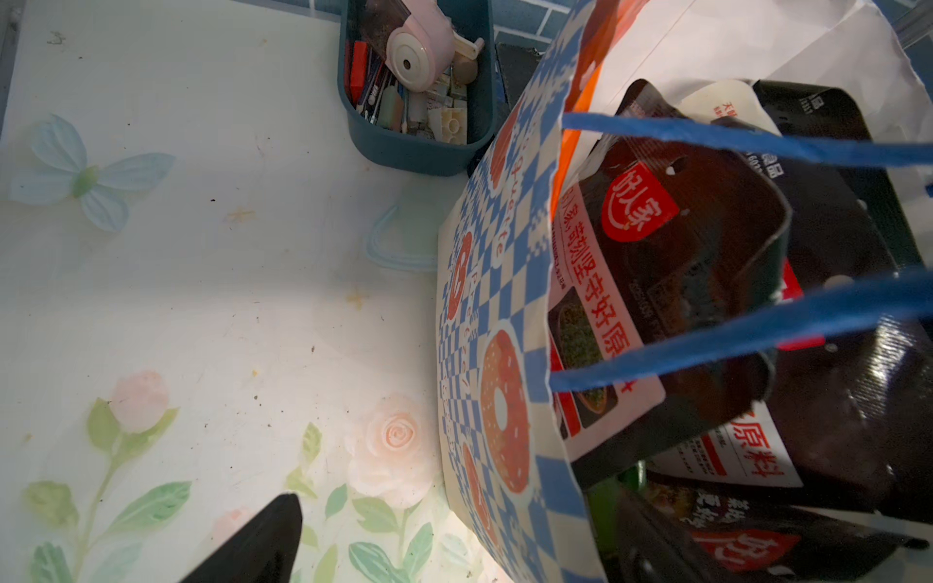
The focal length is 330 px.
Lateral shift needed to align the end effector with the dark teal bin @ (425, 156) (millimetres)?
left 33 mm

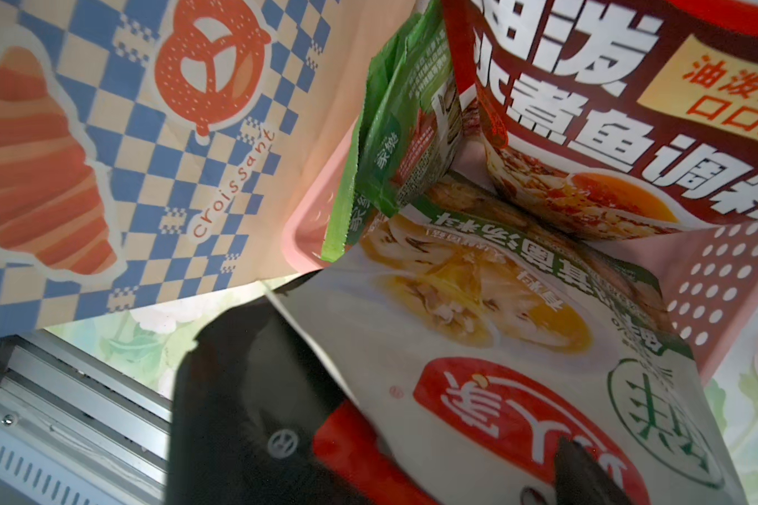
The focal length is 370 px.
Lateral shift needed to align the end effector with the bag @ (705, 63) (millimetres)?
right 78 mm

